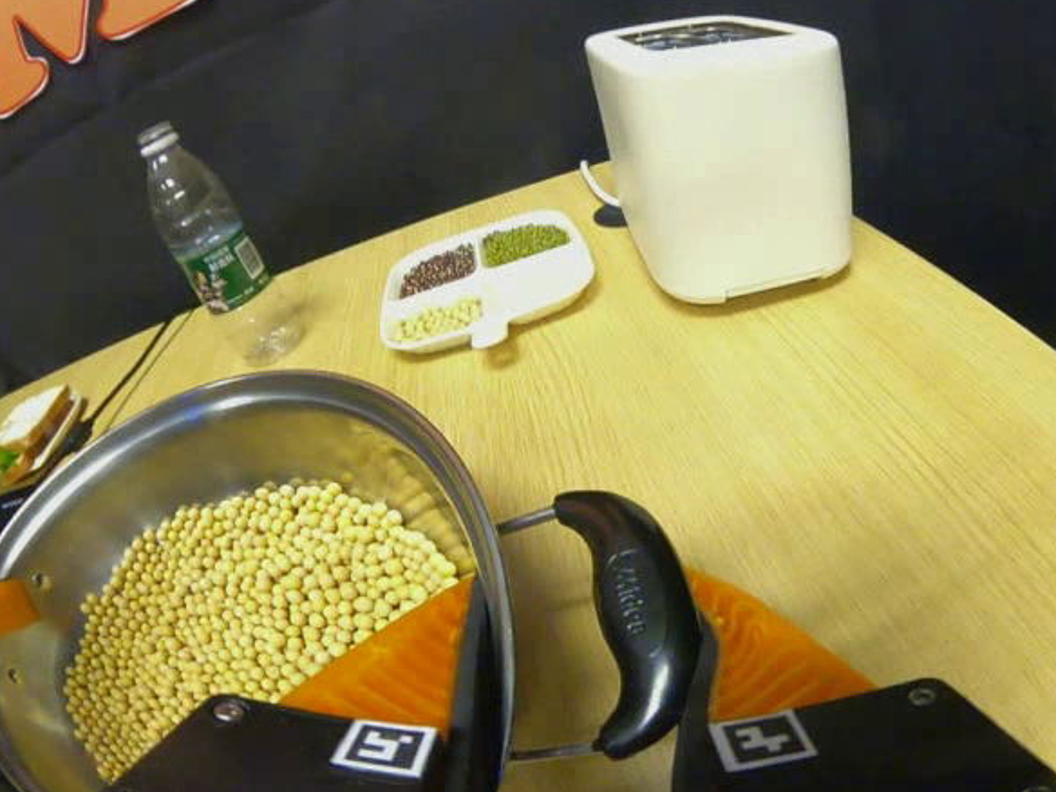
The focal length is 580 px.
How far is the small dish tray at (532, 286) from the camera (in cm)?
43.6
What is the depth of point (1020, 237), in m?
0.582
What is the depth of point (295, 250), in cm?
69.3
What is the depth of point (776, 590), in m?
0.180
